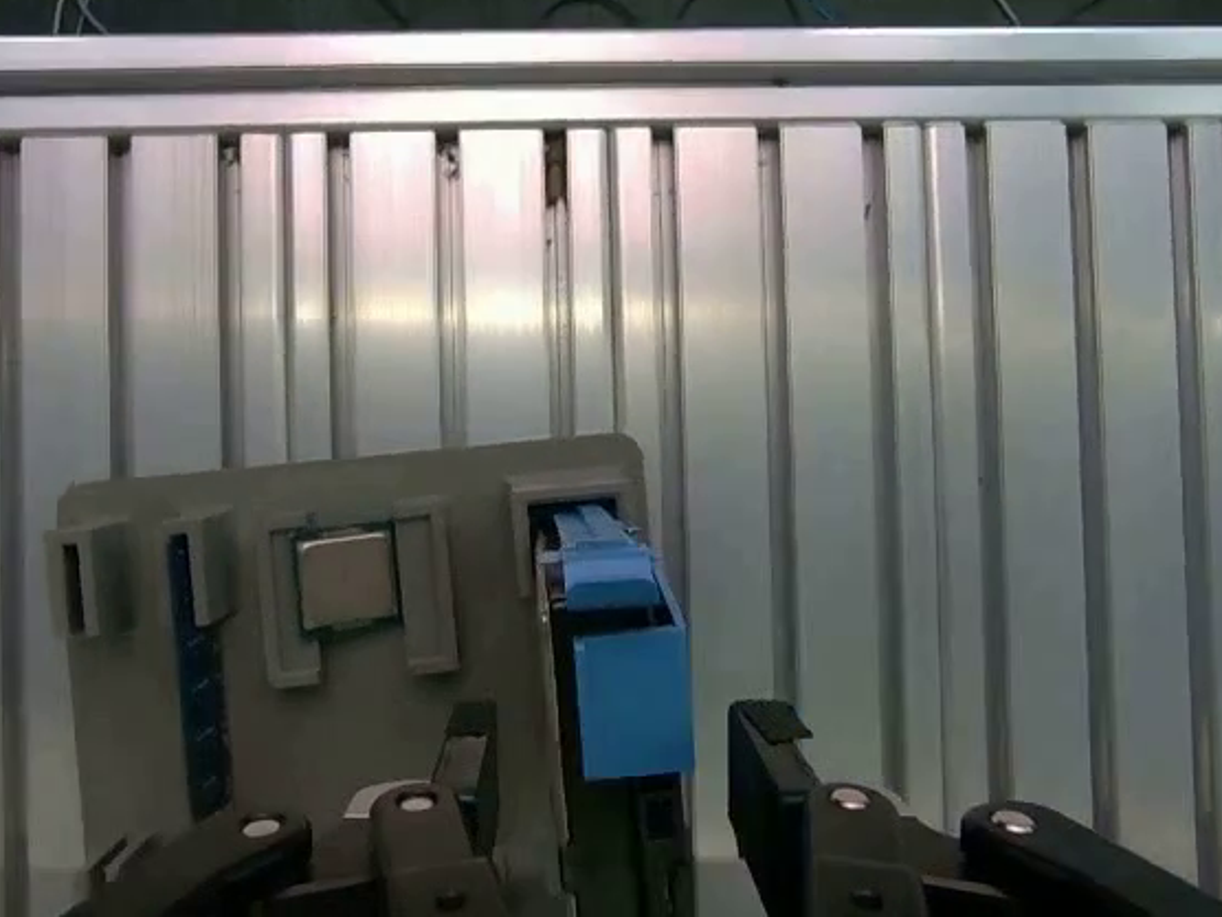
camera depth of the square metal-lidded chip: 29.7 centimeters.
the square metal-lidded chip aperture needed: 3.1 centimeters.
